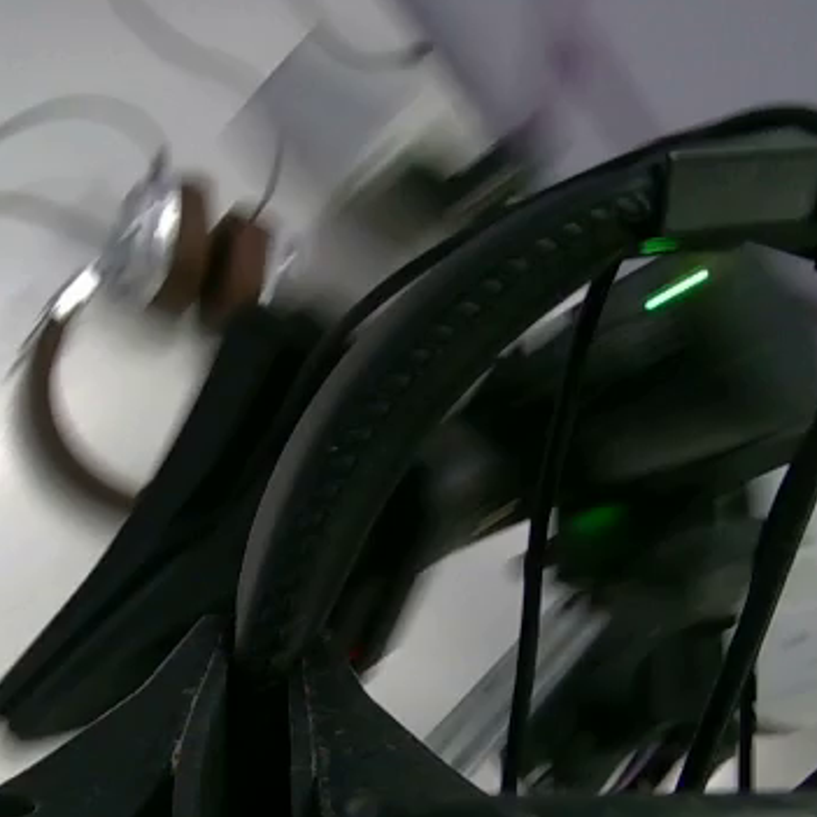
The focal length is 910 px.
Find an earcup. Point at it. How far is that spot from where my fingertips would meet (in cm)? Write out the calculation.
Where the fingertips would meet: pixel (264, 638), depth ≈ 14.9 cm
Earcup: pixel (178, 294), depth ≈ 53.1 cm
Ahead = object depth − fingertip depth = 53.1 − 14.9 = 38.2 cm
Right of the fingertips ≈ -6.5 cm
Down from the fingertips ≈ -15.9 cm
Distance = √(ahead² + right² + down²) = √(38.2² + (-6.5)² + (-15.9)²) = 41.9 cm
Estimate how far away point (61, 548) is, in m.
0.50
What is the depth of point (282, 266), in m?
0.56
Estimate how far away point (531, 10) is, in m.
0.71
